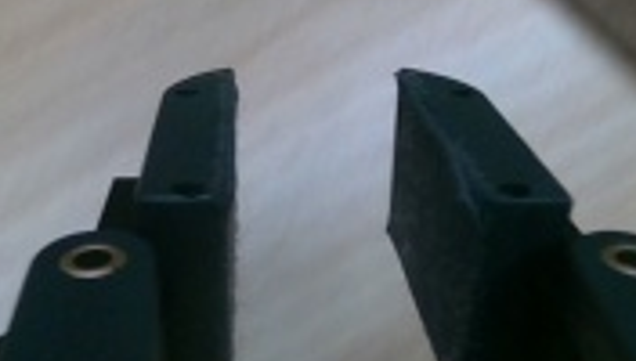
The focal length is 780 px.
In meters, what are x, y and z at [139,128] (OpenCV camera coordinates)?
(-0.047, -0.014, 0.201)

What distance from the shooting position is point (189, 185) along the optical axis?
7.6 centimetres

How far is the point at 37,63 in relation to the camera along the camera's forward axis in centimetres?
20.7

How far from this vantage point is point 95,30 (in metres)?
0.217

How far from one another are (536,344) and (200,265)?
0.106ft

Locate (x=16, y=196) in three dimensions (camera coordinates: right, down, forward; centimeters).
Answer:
(-7.1, 0.4, 18.0)

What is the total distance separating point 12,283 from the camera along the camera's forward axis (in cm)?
16.6

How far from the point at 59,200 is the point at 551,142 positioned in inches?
4.75

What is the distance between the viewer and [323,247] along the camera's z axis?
187 mm

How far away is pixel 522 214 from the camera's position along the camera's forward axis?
2.87 inches

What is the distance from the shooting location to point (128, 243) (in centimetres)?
6.9

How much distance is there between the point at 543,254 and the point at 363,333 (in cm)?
10.8

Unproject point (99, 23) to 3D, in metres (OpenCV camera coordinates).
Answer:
(-0.063, -0.045, 0.218)

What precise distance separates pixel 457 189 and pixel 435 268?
1.2 cm

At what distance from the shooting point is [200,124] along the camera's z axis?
0.088 meters

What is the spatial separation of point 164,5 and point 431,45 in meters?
0.078

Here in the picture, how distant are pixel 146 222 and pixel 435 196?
31 mm

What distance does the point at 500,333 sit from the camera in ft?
0.253
